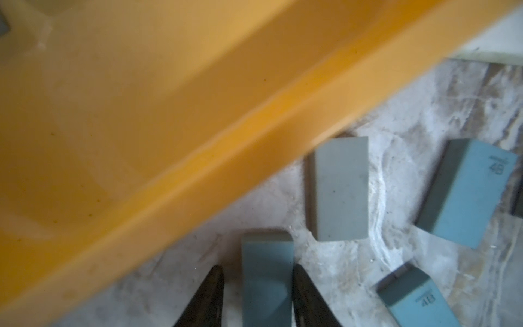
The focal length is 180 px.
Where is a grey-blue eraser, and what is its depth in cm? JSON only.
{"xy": [267, 249], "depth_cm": 8.3}
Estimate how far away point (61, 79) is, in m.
0.078
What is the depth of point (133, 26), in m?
0.077
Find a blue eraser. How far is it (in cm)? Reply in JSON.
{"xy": [476, 166], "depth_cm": 8.1}
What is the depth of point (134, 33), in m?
0.077
